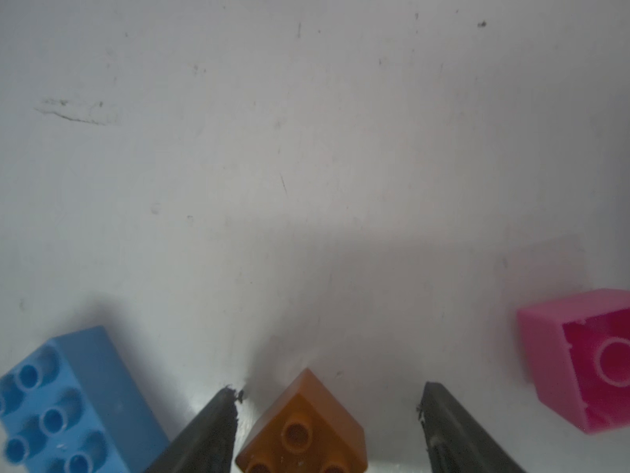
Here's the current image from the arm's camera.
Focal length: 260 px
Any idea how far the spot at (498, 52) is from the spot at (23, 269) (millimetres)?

roughly 211mm

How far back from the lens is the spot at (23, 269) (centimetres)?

10.9cm.

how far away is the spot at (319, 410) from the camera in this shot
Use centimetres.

That's 8.4cm.

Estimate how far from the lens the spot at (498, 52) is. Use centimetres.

Close to 10.6cm.

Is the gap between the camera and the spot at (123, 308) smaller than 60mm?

no

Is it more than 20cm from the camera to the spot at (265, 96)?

no

